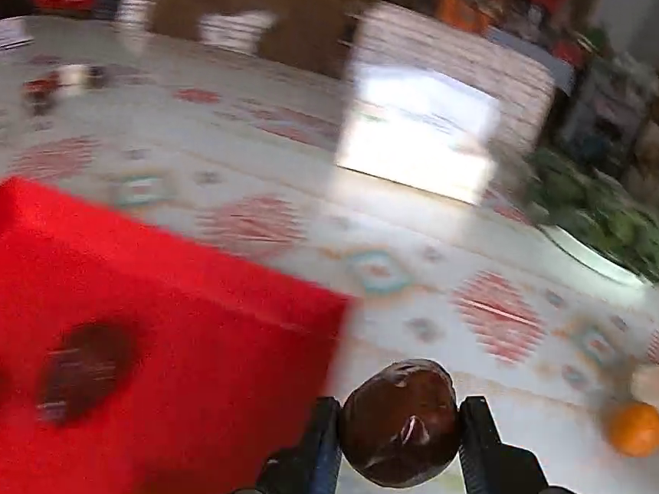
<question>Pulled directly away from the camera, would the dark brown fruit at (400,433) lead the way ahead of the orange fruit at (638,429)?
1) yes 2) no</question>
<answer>2</answer>
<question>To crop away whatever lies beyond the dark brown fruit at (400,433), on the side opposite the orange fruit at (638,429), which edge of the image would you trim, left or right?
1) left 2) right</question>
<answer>1</answer>
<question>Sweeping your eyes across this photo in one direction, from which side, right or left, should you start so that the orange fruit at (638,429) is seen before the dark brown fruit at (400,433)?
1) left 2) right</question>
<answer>2</answer>
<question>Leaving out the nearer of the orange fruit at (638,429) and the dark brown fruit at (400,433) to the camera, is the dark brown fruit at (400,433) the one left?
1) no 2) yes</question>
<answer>1</answer>
